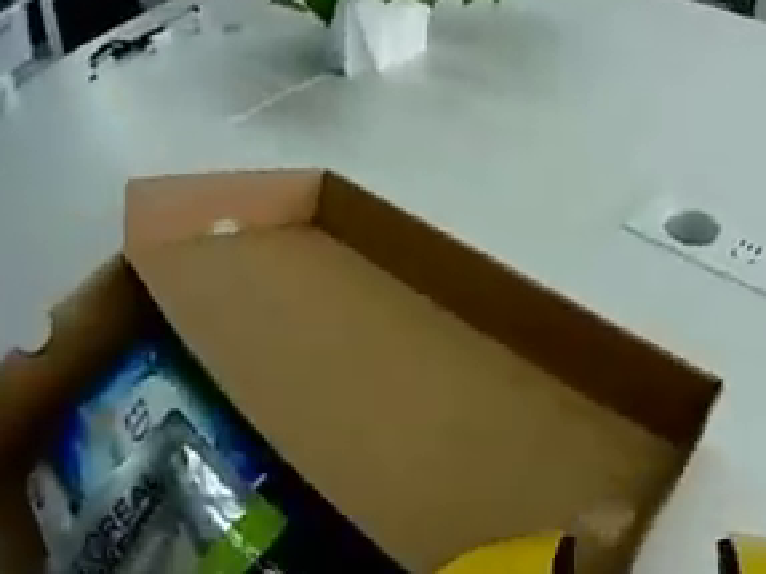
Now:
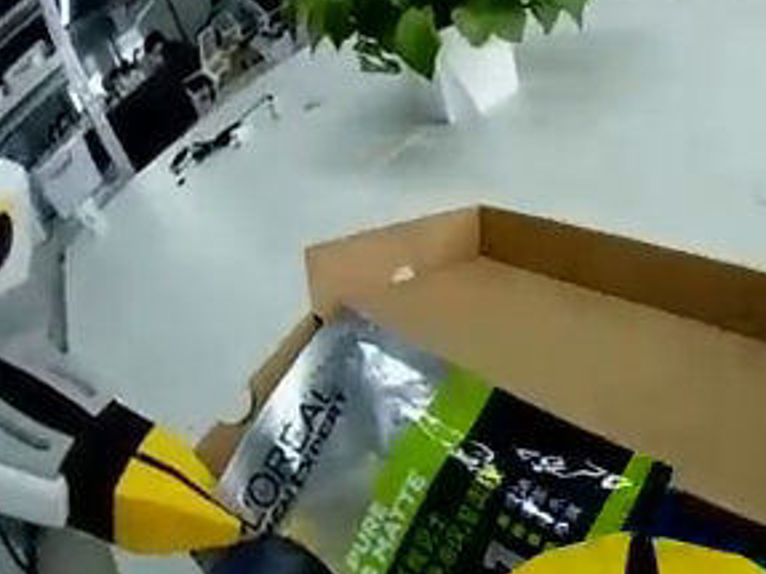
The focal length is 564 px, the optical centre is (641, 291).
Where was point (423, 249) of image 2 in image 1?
[252, 204]
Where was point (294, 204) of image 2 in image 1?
[177, 126]
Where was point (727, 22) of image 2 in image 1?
[662, 36]
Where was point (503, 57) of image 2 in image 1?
[415, 19]
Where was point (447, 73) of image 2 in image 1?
[351, 23]
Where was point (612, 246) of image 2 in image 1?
[438, 245]
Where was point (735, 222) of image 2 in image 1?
[588, 245]
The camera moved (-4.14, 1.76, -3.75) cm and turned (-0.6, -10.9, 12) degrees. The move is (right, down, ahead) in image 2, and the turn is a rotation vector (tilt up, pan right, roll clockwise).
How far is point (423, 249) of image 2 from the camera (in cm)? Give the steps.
Same point in image 1: (252, 204)
Lens distortion: too large to triangulate
Depth by eye ~ 37.0 cm
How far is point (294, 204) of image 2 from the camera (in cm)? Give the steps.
Same point in image 1: (177, 126)
Lens distortion: too large to triangulate
Depth by eye ~ 61.7 cm
